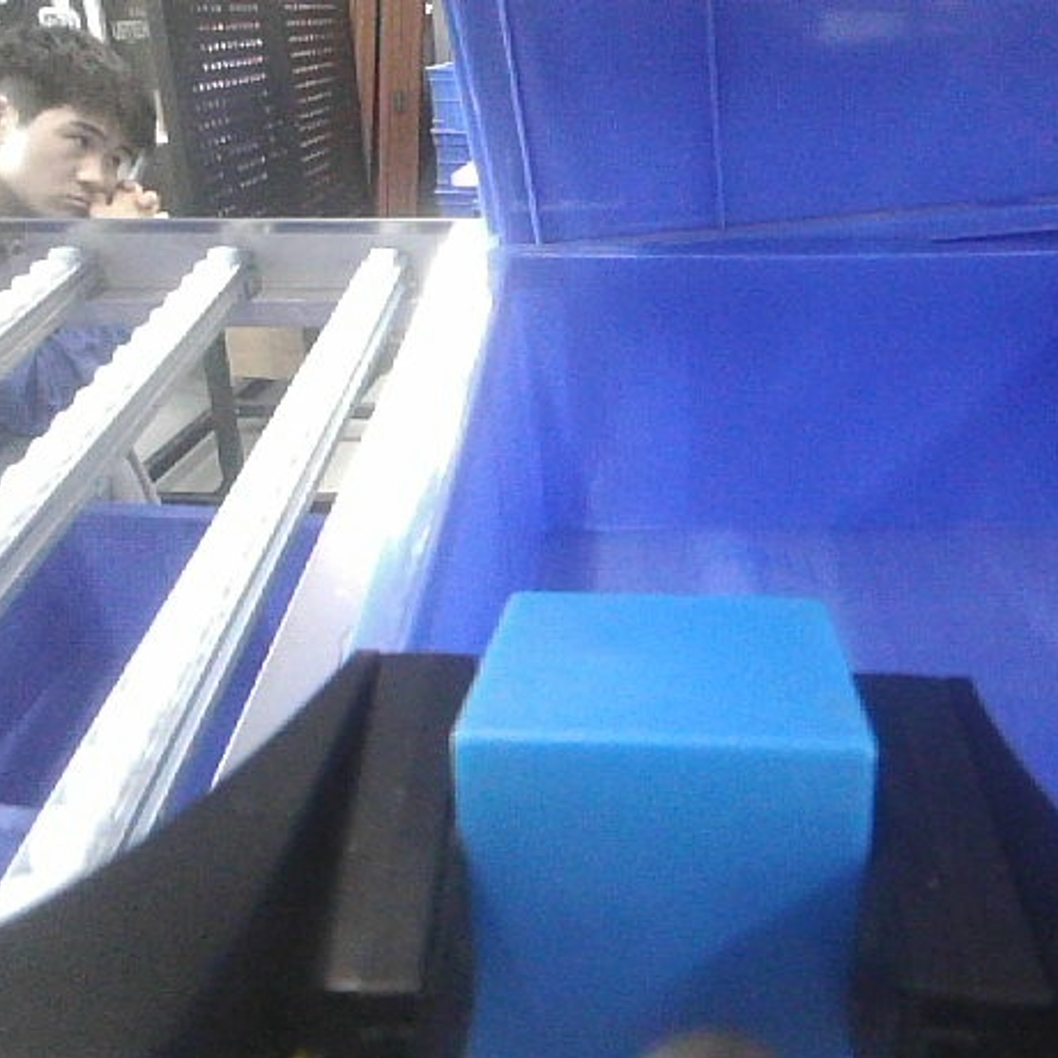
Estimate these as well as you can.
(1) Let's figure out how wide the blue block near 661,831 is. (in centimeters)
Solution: roughly 3.2 centimeters
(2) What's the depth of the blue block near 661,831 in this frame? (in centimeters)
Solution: roughly 9.0 centimeters
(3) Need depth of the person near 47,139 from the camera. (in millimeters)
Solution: roughly 1385 millimeters
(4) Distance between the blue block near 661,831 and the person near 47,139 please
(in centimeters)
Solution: roughly 154.0 centimeters
